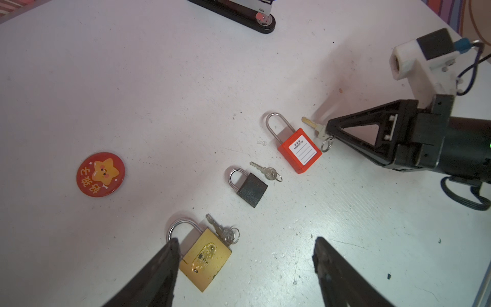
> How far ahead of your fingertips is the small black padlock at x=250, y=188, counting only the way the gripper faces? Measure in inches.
4.5 in
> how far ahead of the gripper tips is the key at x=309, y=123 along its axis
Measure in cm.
19.1 cm
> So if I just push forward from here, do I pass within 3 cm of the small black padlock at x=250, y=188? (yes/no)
no
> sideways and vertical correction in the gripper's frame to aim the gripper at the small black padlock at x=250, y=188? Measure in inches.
right by 0.3 in and down by 2.0 in
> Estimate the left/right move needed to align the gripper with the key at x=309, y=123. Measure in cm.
right by 10.0 cm
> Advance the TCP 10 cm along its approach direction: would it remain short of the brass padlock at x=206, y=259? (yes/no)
no
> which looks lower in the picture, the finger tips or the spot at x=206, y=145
the finger tips
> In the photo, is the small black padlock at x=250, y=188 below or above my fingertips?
above
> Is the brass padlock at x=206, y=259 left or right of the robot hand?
left
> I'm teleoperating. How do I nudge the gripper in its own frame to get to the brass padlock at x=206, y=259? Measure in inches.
left by 1.7 in, down by 3.8 in and forward by 2.3 in
